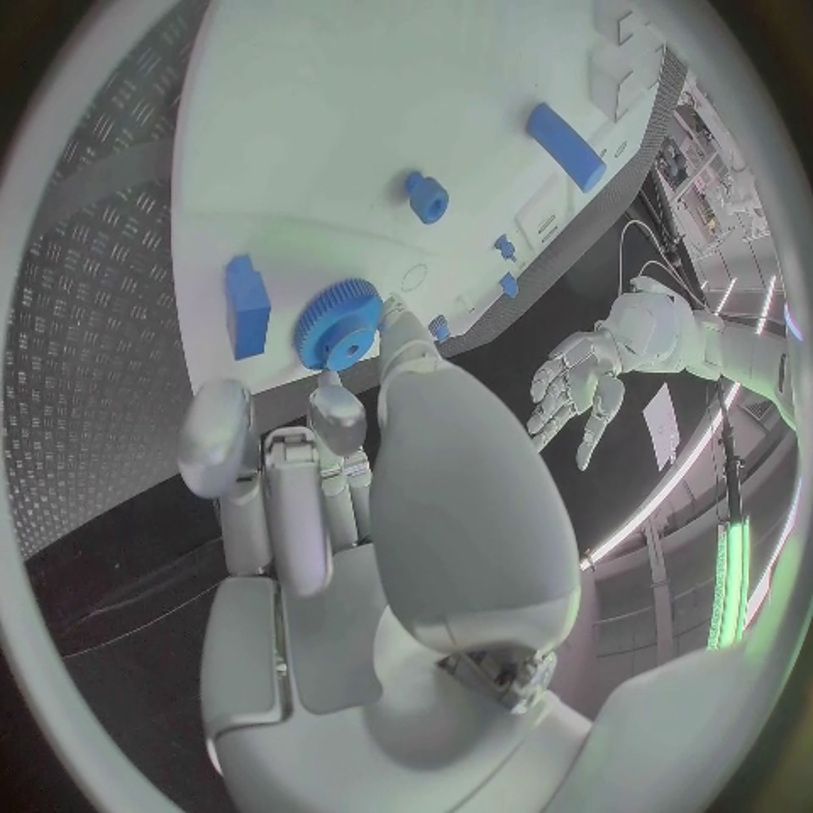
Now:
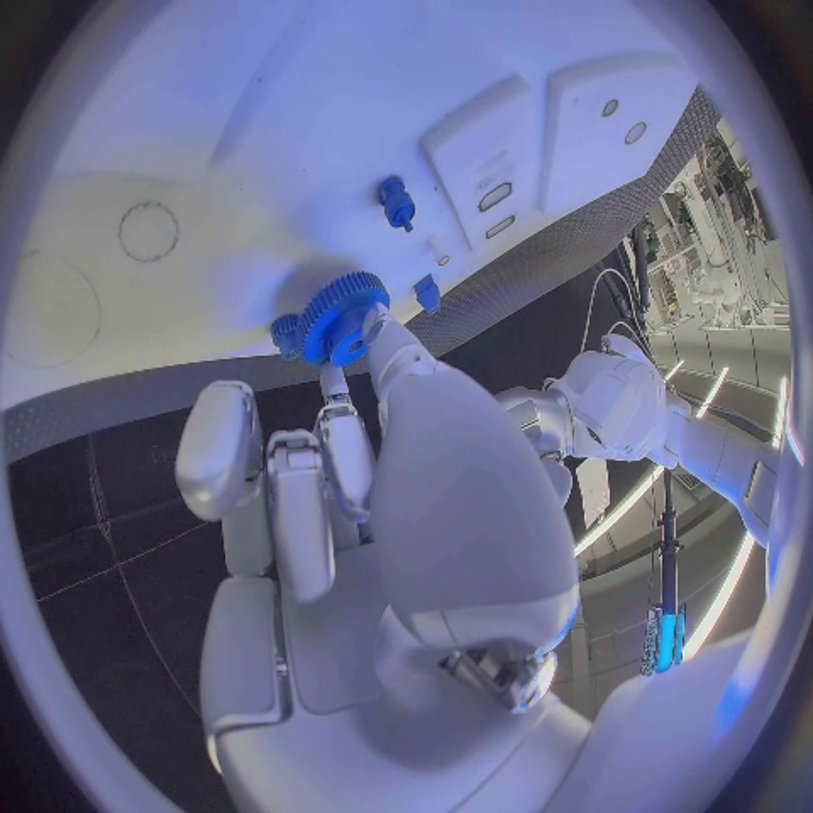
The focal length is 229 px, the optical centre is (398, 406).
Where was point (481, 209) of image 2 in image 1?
[538, 230]
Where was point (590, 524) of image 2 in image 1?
[662, 465]
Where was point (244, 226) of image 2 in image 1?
[443, 268]
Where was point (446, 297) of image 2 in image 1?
[515, 281]
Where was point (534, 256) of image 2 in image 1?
[570, 234]
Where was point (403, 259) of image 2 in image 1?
[497, 267]
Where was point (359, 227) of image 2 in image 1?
[483, 258]
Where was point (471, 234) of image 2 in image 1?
[533, 243]
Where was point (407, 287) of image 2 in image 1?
[495, 282]
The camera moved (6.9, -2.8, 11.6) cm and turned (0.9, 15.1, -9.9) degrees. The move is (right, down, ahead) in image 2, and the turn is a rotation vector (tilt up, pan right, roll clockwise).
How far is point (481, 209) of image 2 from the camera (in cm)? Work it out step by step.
Match in image 1: (538, 230)
Lens distortion: too large to triangulate
Depth ≈ 11.9 cm
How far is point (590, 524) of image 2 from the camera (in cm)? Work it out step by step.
Match in image 1: (662, 465)
Lens distortion: too large to triangulate
Depth ≈ 91.9 cm
